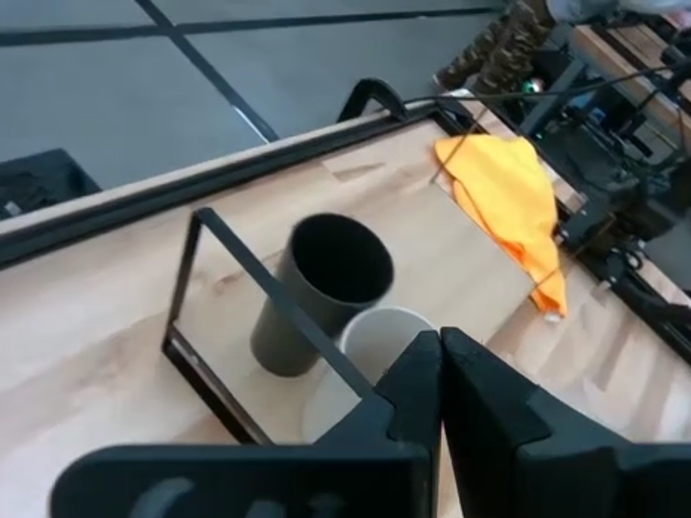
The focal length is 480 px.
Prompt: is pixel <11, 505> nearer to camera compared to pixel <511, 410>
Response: No.

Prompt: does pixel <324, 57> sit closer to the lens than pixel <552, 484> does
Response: No.

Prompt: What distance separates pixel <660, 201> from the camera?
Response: 666 millimetres, roughly.

